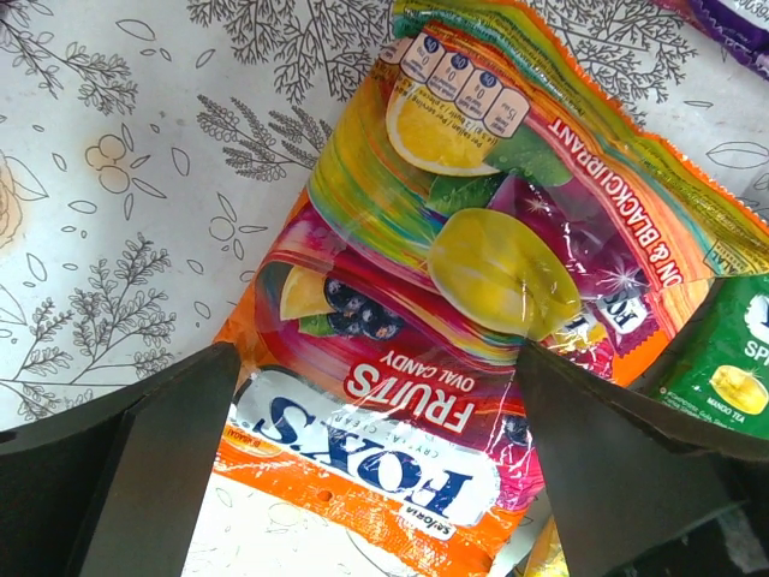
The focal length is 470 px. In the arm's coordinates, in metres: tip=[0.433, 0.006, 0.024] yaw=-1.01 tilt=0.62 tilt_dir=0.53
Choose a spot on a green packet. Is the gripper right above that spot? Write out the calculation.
Green packet: pixel (716, 381)
Spot straight below the gripper: (375, 353)
Offset right in the image ≈ 0.106 m
Offset up in the image ≈ -0.006 m
Image right, in the arm's axes = (cos(yaw), sin(yaw)) = (cos(-1.01), sin(-1.01)) = (0.532, -0.847)
Image up, in the arm's axes = (-sin(yaw), cos(yaw)) = (0.847, 0.532)
Move = offset right × image right + offset up × image up = 0.106 × (0.532, -0.847) + (-0.006) × (0.847, 0.532) = (0.051, -0.093) m
New position = tip + move = (0.433, 0.006) + (0.051, -0.093) = (0.484, -0.087) m
Length of the move = √(0.051² + (-0.093)²) = 0.106 m
Lined up (within 0.02 m)? 0.106 ≥ 0.02, so no
